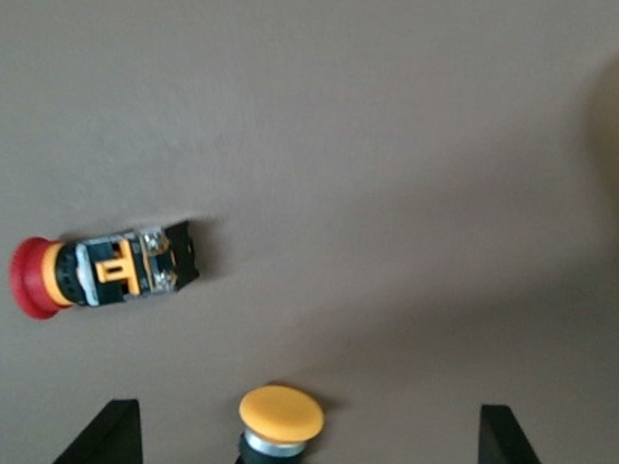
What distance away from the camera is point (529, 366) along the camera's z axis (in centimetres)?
27.5

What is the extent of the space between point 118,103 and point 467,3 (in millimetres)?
174

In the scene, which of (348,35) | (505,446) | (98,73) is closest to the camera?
(505,446)

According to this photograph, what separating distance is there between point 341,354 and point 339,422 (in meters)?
0.035

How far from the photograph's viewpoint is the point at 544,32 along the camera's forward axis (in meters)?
0.254

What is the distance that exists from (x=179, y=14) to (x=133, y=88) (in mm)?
42

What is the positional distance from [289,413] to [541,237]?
143mm

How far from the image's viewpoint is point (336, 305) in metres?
0.286

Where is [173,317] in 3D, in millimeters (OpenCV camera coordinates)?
(-67, 42, 299)

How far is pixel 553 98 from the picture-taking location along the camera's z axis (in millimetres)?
257

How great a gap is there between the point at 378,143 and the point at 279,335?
10.6 centimetres

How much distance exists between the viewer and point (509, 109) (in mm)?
261

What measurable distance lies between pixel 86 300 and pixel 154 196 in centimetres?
5.9

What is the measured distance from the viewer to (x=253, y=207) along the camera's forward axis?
28.6 centimetres

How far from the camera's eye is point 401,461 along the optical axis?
0.956ft

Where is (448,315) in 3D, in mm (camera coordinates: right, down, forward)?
(67, 40, 278)

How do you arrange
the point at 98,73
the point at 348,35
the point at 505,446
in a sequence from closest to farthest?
1. the point at 505,446
2. the point at 348,35
3. the point at 98,73

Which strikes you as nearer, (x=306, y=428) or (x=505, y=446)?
(x=505, y=446)

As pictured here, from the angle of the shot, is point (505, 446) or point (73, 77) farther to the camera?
point (73, 77)

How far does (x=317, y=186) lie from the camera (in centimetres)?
28.0

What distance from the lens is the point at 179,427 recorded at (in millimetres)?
306

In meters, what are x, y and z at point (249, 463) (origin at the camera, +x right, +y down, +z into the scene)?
(-0.027, 0.106, 0.275)

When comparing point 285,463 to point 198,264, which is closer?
point 285,463
